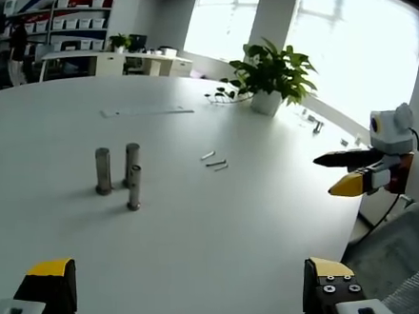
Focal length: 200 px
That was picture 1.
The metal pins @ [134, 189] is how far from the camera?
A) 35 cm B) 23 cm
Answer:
B
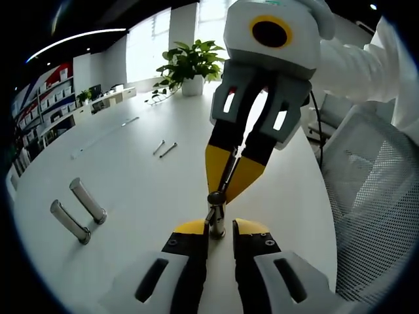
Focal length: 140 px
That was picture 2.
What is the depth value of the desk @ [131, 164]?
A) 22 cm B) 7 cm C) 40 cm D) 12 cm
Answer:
A
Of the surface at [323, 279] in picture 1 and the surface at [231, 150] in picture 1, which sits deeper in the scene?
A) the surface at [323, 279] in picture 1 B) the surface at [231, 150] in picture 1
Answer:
B
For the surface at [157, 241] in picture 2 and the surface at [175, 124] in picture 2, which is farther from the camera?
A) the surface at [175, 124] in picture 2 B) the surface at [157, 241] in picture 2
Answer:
A
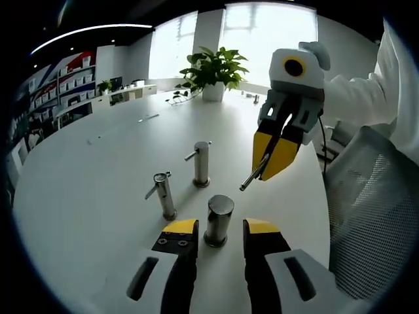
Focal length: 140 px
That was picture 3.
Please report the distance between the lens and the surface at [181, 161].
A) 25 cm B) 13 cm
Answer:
A
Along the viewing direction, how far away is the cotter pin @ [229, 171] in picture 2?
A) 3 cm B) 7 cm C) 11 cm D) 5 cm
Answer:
C
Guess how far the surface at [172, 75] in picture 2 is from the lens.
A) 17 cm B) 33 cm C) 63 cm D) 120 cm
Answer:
C
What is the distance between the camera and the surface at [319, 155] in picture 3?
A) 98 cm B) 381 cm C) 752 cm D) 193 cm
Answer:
D
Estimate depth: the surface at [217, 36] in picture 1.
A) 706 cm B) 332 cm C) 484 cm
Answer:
B
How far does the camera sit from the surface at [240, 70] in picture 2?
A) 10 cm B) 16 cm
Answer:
A
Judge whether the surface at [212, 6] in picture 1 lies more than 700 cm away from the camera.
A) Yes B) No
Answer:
B
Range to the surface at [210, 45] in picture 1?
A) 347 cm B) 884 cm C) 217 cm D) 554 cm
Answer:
A
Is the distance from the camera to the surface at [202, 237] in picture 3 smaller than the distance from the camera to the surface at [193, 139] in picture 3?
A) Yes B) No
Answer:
A
